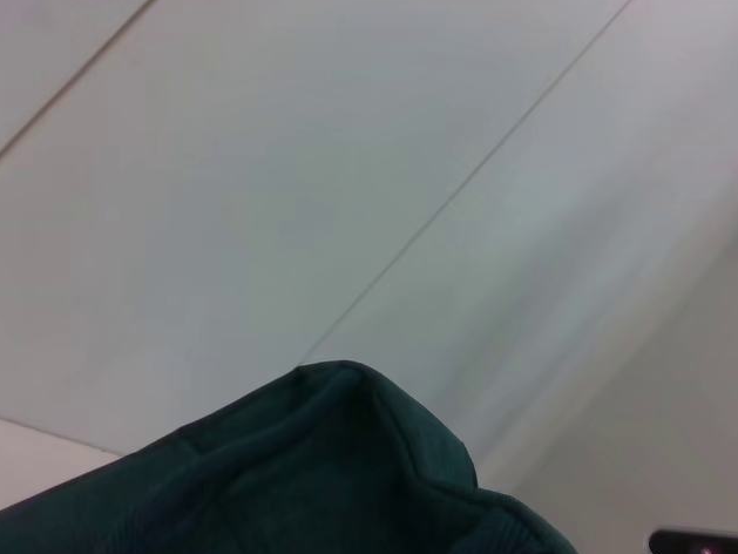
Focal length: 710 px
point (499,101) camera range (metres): 0.668
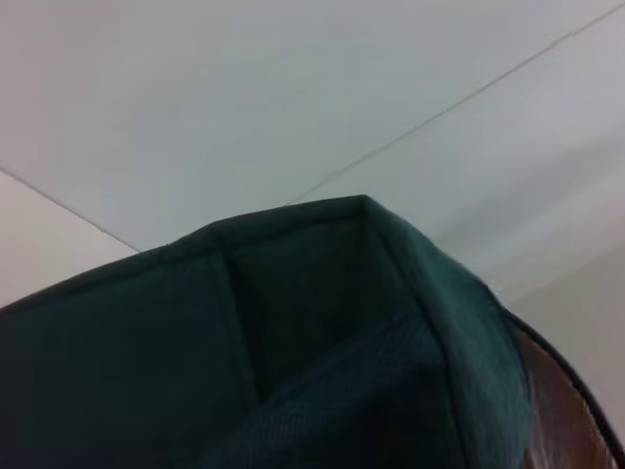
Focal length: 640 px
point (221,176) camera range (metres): 0.584
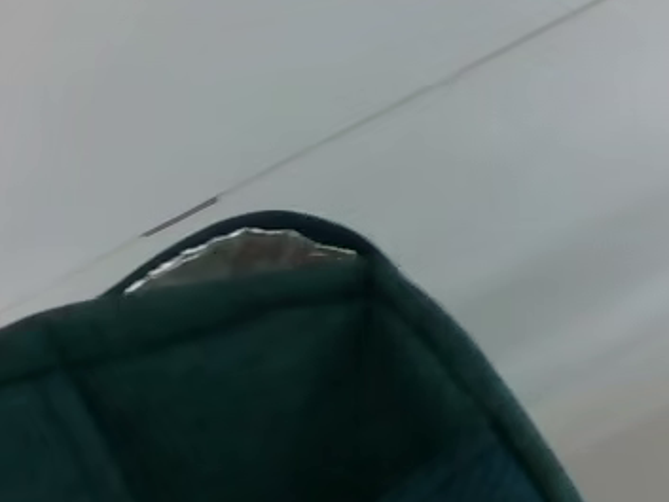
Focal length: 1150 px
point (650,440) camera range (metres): 1.613
